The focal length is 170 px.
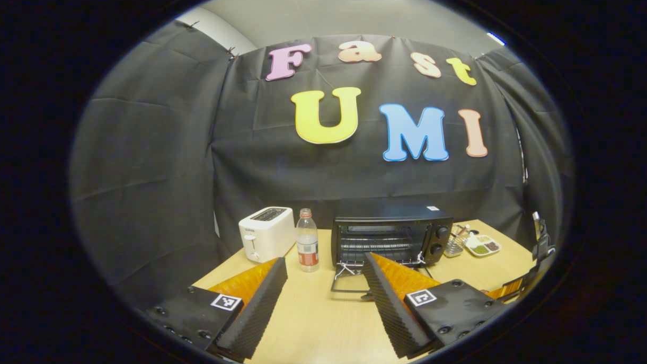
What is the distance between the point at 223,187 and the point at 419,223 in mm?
934

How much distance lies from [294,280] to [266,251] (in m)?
0.140

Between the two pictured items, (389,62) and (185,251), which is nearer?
(185,251)

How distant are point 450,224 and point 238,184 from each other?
970 millimetres

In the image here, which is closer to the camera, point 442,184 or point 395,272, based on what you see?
point 395,272

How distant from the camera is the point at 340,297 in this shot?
13.67 inches

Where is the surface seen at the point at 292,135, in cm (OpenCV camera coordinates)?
(-15.3, -26.0, 79.3)

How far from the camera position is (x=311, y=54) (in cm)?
74.8

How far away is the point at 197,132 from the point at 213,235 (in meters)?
0.636

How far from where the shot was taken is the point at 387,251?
0.512 m

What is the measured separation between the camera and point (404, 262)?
43.4 cm

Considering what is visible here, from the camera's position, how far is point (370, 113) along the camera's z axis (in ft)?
2.463

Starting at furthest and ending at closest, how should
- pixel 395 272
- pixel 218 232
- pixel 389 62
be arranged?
1. pixel 218 232
2. pixel 389 62
3. pixel 395 272

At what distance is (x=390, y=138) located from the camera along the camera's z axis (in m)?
0.750

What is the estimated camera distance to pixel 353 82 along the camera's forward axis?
0.741m

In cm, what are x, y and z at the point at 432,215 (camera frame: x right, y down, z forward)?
(31.5, 11.0, 40.7)

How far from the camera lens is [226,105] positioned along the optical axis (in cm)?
80.2

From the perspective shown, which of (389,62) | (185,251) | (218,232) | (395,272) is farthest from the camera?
(218,232)

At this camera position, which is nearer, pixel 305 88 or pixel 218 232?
pixel 305 88

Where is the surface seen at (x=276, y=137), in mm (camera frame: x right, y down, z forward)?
(-233, -254, 801)

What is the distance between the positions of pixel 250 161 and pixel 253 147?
0.087m

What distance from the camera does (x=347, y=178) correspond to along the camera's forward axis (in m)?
0.798

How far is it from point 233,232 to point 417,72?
5.106 feet
